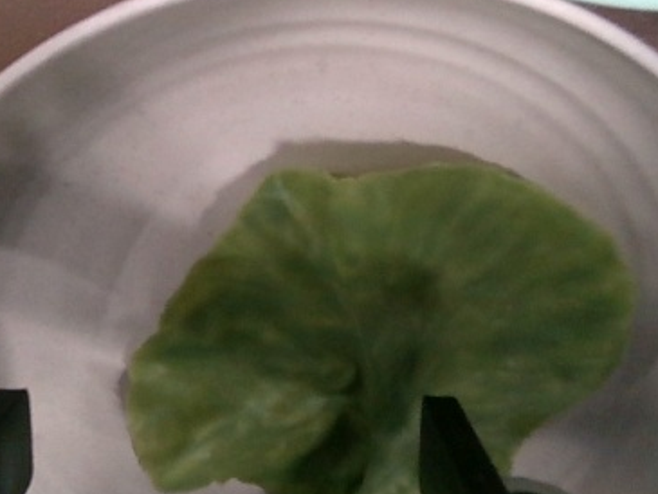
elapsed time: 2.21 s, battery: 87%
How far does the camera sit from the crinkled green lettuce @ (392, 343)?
Looks like 15.6cm.
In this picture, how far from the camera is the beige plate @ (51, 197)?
Estimated at 14.8cm.
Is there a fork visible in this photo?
No, there isn't.
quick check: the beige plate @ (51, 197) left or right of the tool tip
Left.
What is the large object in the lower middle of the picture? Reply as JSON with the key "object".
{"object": "green lettuce leaf"}
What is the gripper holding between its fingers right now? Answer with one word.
Nothing
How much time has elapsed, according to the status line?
2.21 s
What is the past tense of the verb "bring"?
The past tense of "bring" is "brought".
